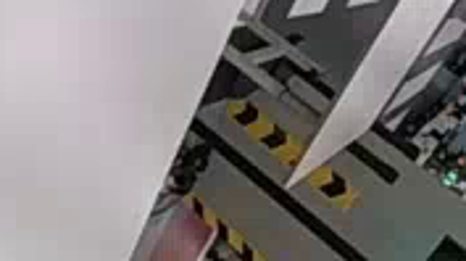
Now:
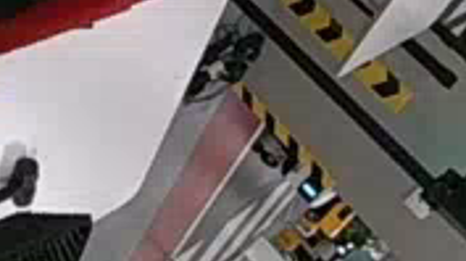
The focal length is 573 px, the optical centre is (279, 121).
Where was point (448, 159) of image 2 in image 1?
[399, 255]
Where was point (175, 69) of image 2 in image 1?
[134, 210]
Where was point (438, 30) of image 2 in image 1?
[378, 129]
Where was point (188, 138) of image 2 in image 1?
[143, 255]
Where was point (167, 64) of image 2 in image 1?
[127, 207]
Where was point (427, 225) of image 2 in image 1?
out of view
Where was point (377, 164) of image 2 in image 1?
out of view
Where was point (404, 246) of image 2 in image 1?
out of view
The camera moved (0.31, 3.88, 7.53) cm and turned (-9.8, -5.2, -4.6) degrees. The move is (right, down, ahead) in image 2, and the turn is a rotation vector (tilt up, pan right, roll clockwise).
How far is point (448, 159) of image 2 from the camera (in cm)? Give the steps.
Same point in image 1: (399, 255)
Lens distortion: small
With the camera's turn undone = (399, 255) rotated by (9.8, 5.2, 4.6) degrees = (443, 168)
Parallax in y = 168 - 159 = 9 px, too small to triangulate
Depth ≈ 262.3 cm
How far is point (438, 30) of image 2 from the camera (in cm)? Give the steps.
Same point in image 1: (378, 129)
Lens distortion: small
With the camera's turn undone = (378, 129) rotated by (9.8, 5.2, 4.6) degrees = (437, 40)
Parallax in y = 40 - 30 = 10 px
Pixels from centre = 40 - 121 = -81 px
Depth = (focal length * move down - pixels from centre * move ahead) / parallax = (573 * 3.88 - (-81) * 7.53) / 10 = (2223.24 - (-609.93)) / 10 = 2833.17 / 10 = 283.3 cm
